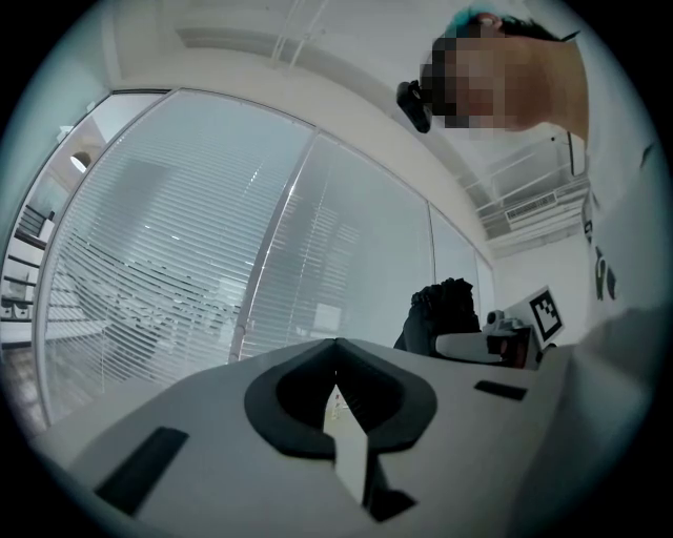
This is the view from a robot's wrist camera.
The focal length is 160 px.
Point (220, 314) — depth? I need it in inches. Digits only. 17.9
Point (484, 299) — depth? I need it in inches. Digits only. 64.6
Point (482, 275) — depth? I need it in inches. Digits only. 69.1
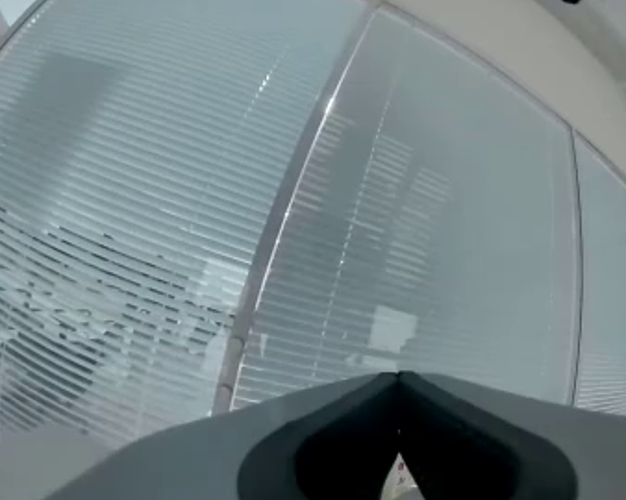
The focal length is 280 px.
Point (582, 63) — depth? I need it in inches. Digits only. 45.8
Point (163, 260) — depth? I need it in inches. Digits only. 23.2
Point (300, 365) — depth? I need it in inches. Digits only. 23.2
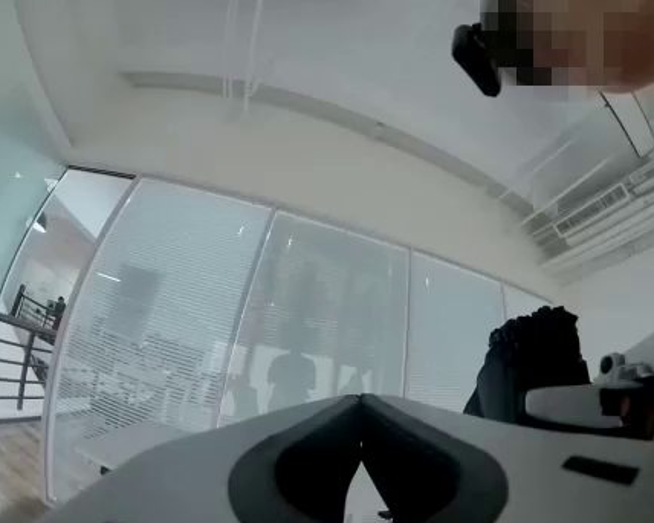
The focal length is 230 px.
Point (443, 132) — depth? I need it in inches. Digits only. 77.3
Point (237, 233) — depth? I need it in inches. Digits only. 63.0
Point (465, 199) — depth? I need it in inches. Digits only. 94.5
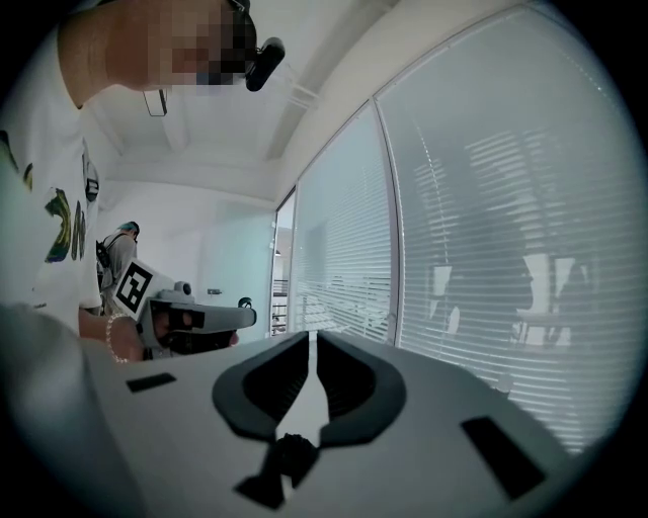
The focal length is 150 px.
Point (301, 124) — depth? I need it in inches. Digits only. 74.3
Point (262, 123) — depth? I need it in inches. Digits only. 72.1
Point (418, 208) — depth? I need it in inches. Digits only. 19.8
